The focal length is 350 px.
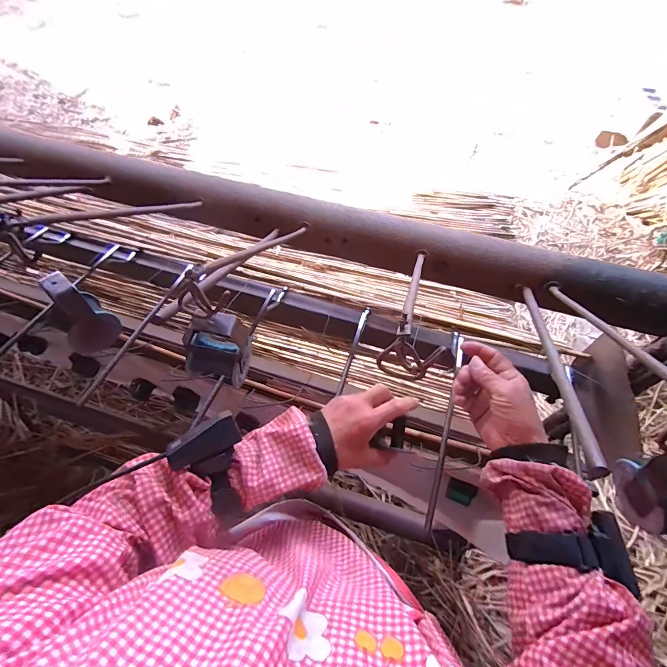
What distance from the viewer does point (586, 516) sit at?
332 mm

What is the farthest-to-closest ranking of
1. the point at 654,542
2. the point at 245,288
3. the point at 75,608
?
1. the point at 654,542
2. the point at 245,288
3. the point at 75,608

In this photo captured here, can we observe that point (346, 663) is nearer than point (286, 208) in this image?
Yes

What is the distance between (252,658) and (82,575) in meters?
0.15

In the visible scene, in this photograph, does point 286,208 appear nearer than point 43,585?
No

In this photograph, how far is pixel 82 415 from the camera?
1.55 meters

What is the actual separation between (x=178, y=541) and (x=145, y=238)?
694mm

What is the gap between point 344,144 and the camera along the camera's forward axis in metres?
2.55

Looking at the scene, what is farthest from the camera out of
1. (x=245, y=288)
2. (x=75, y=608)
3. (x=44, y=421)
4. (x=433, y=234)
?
(x=44, y=421)

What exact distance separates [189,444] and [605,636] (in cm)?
38.3

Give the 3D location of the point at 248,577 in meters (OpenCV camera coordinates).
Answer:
(-0.066, 0.189, 0.272)

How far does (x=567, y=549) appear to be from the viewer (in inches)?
12.55

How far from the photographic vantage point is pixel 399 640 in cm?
25.3

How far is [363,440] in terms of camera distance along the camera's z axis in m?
0.41

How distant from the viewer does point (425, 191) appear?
92.70 inches

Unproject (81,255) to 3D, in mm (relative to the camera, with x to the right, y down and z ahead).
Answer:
(-592, -184, 822)

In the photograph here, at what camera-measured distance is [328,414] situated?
1.348 feet

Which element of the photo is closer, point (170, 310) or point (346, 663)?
point (346, 663)

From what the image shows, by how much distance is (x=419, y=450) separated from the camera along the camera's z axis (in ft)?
2.12

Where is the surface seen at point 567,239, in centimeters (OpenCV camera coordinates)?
(148.9, -59.6, 222.8)

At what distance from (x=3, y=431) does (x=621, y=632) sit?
6.697 feet

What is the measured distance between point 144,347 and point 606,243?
2.62m

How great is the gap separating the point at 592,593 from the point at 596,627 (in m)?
0.02
